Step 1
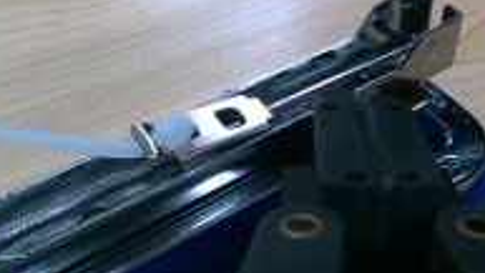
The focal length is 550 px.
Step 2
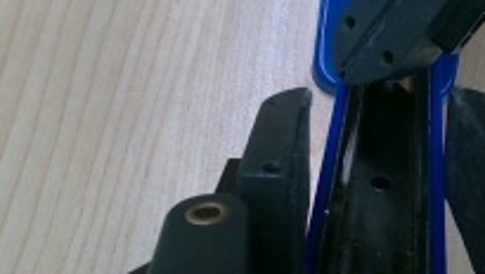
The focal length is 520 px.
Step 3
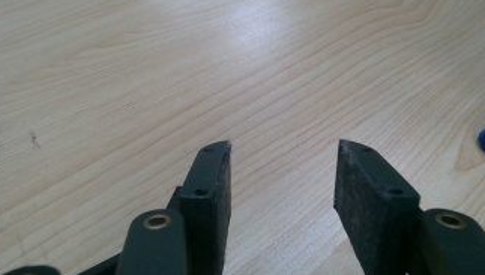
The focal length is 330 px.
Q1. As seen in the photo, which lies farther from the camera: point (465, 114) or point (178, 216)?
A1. Point (465, 114).

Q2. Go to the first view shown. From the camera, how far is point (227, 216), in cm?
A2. 8.8 cm.

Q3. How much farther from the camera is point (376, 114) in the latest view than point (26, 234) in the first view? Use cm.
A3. 10.8 cm.

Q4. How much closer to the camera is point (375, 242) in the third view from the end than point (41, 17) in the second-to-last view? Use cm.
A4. 13.0 cm.

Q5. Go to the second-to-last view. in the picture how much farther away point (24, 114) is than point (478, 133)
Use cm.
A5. 12.1 cm.

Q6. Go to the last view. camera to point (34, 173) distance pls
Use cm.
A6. 18.8 cm.

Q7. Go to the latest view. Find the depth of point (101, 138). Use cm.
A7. 20.0 cm.

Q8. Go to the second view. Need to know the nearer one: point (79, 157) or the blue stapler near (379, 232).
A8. The blue stapler near (379, 232).

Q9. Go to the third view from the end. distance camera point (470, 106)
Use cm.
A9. 15.1 cm.

